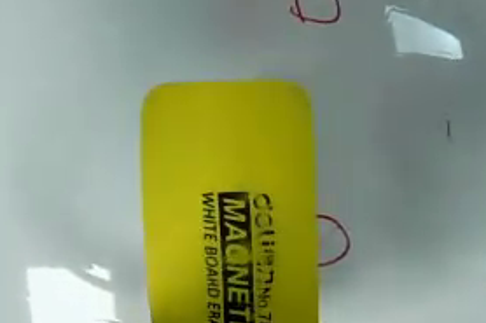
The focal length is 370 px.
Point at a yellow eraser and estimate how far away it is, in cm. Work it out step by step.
Pixel: (229, 161)
Endpoints: (147, 263), (317, 255)
Size in pixels = √((317 - 147)² + (263 - 255)²) = 170 px
Actual size ≈ 4.4 cm
Distance = focal length × actual size / size in pixels = 370 × 4.4 / 170 = 9.6 cm
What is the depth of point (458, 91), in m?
0.220
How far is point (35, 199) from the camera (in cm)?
20.2
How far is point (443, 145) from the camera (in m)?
0.215
